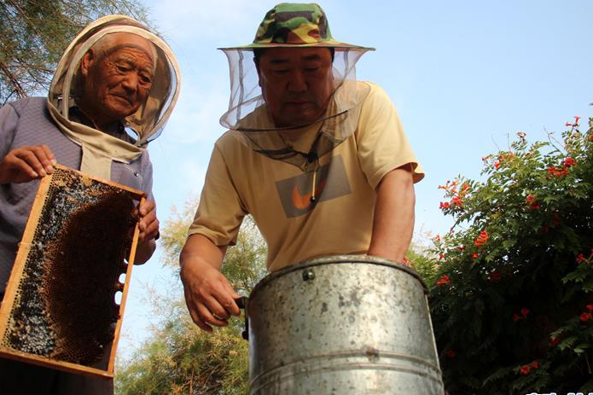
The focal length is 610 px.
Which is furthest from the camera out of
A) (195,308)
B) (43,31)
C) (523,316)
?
(523,316)

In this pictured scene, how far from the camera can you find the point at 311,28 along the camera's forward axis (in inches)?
83.3

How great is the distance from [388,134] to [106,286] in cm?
109

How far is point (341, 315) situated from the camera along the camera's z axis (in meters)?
1.49

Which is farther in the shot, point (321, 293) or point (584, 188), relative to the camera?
point (584, 188)

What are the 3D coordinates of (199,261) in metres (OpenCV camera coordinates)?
(-0.32, 0.21, 1.97)

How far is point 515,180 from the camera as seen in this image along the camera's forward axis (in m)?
5.40

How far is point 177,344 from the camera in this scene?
10.7m

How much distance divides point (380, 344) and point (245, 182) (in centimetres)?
102

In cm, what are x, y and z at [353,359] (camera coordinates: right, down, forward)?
(13, 38, 143)

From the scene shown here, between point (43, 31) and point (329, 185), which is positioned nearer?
point (329, 185)

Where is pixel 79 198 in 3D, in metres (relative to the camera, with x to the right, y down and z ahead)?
(-0.75, 0.00, 2.09)

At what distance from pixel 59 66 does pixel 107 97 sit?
236 millimetres

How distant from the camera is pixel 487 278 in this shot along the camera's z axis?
5273 mm

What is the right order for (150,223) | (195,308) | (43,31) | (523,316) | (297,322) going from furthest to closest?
(523,316)
(43,31)
(150,223)
(195,308)
(297,322)

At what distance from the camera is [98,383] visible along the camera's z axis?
1.93 meters

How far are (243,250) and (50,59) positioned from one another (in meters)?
7.10

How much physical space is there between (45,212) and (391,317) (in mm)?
1190

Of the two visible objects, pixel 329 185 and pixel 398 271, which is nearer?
pixel 398 271

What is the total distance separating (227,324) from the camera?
1.92 m

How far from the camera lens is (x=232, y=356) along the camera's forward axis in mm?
9539

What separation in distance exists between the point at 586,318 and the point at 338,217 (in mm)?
3204

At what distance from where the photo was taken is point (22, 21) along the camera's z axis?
14.2 ft
